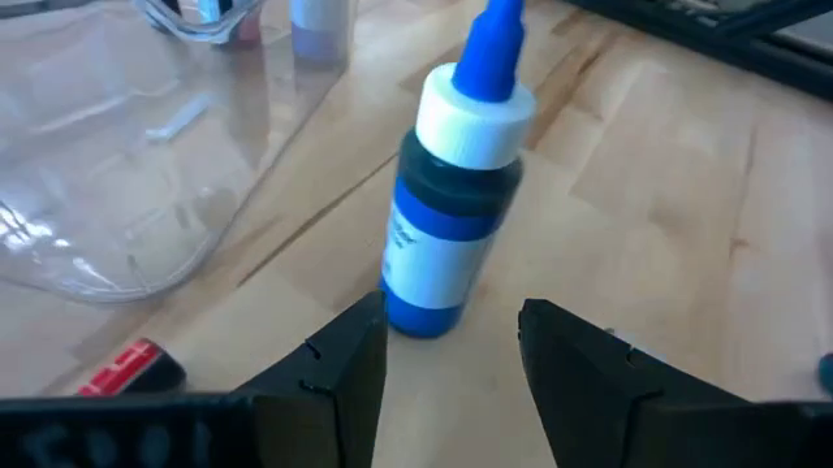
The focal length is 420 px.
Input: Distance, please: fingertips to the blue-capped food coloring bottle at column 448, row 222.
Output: About 24 mm straight-line.
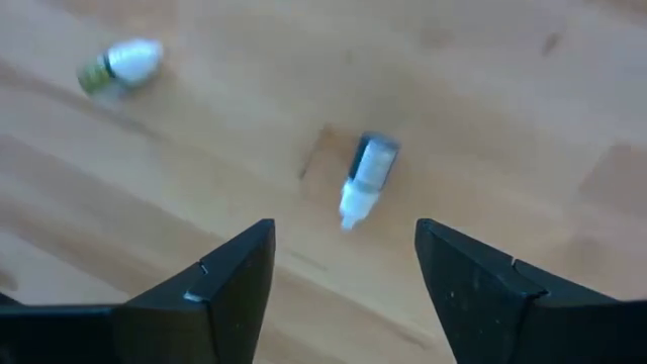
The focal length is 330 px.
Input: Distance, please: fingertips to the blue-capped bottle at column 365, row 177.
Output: About 50 mm straight-line.
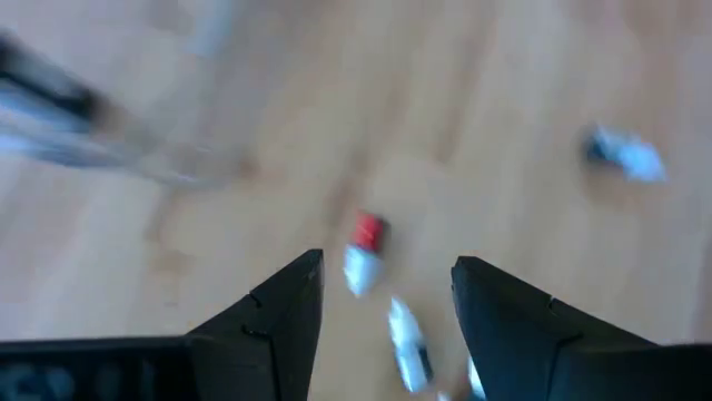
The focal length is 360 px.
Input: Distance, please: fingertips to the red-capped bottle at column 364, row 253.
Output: About 108 mm straight-line.
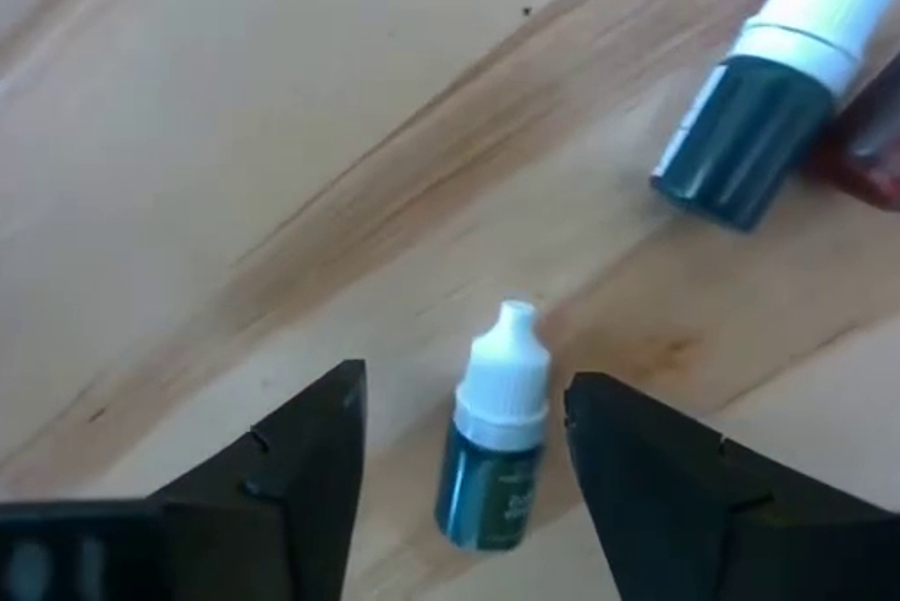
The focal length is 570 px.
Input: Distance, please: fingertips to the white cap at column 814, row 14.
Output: About 80 mm straight-line.
